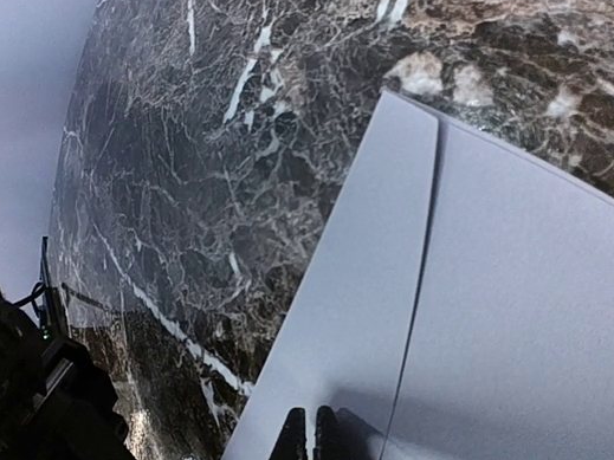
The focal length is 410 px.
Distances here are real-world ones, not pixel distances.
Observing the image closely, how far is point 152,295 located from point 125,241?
50mm

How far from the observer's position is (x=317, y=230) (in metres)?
0.106

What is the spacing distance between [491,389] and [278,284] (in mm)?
67

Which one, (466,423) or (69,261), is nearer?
(466,423)

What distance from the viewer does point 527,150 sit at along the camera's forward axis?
0.218ft

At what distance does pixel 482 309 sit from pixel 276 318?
63 millimetres

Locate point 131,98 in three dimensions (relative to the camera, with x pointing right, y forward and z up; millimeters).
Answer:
(-111, 231, 82)

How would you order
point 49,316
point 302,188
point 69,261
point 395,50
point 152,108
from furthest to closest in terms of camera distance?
point 49,316 → point 69,261 → point 152,108 → point 302,188 → point 395,50

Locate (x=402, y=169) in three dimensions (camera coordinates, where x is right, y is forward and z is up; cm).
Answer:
(2.1, 8.6, 1.3)

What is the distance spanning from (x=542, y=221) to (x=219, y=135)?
11.5cm

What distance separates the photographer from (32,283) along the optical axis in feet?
1.734

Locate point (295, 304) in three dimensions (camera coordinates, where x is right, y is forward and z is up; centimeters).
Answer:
(-0.3, 11.0, -2.0)

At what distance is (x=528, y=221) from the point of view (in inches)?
2.57

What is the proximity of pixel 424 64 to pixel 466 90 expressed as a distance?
13 millimetres

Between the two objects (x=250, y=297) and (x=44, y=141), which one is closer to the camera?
(x=250, y=297)

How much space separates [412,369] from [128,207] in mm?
190

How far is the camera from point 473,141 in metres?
0.074

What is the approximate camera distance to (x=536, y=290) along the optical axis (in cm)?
6.3

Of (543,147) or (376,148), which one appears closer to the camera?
(543,147)

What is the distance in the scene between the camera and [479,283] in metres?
0.072

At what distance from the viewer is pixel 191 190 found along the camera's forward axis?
0.521 feet

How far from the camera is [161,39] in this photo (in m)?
0.204

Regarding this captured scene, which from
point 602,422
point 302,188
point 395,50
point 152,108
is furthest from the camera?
point 152,108
